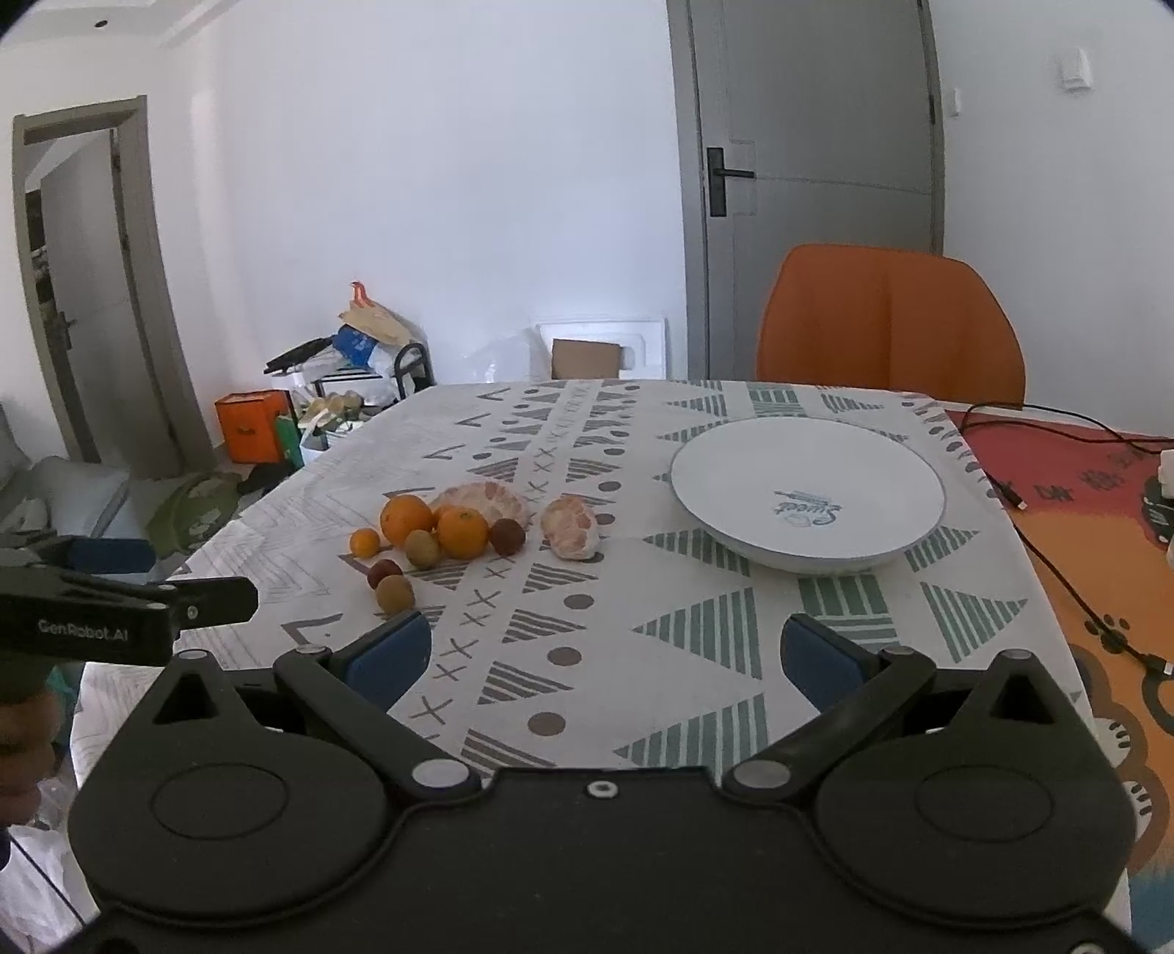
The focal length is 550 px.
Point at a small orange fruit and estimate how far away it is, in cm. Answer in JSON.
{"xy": [462, 531], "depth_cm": 37.7}
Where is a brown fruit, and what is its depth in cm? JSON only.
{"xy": [507, 538], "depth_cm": 38.4}
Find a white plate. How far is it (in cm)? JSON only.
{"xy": [800, 494], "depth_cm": 41.6}
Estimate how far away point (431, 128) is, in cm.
161.5
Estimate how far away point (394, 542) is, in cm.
39.1
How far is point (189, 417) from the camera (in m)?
2.229
